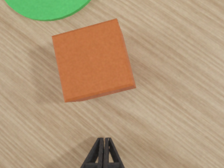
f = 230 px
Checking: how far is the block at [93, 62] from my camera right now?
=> ~13.5 cm
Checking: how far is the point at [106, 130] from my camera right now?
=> ~17.3 cm
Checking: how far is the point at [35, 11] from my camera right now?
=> ~18.3 cm
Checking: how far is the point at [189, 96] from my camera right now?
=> ~16.6 cm
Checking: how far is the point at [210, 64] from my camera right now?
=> ~16.5 cm
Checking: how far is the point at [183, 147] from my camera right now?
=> ~16.5 cm
